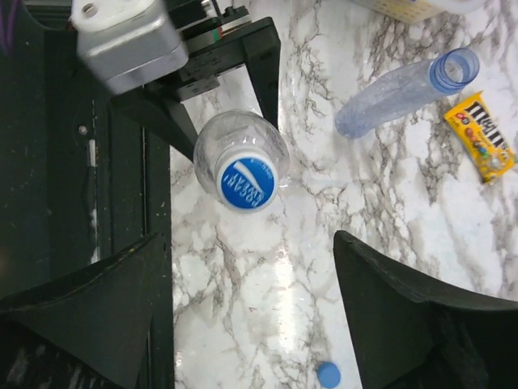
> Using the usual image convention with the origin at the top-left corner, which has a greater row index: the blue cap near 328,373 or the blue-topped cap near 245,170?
the blue cap
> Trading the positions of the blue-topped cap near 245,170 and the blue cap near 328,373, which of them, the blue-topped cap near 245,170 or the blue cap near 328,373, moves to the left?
the blue cap
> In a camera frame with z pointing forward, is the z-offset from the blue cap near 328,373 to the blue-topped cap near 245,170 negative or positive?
negative
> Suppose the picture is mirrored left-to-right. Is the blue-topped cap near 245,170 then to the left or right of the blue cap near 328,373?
right
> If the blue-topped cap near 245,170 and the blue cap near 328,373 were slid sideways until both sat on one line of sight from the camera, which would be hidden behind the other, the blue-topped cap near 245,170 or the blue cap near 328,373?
the blue cap
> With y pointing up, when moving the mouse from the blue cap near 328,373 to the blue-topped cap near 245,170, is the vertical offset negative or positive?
positive
